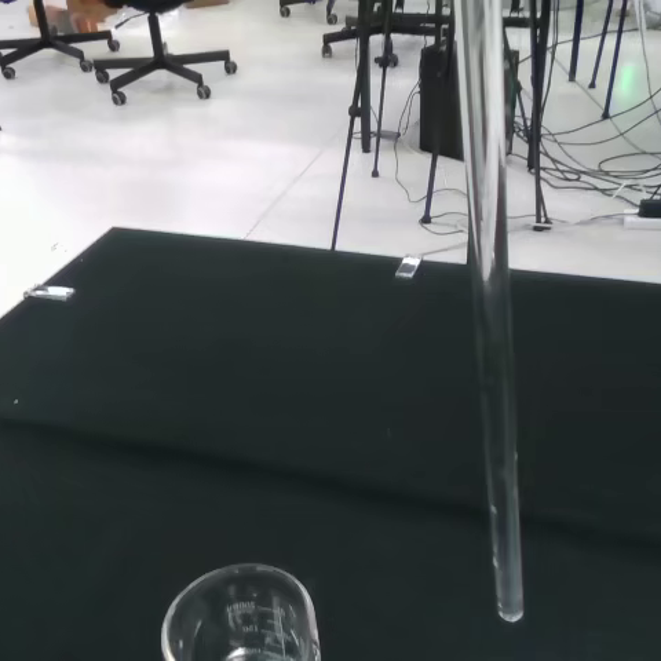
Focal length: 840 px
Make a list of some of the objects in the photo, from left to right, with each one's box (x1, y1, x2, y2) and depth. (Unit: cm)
- clear glass beaker: [161, 563, 319, 661], 41.1 cm
- black computer tower: [420, 44, 519, 160], 293.1 cm

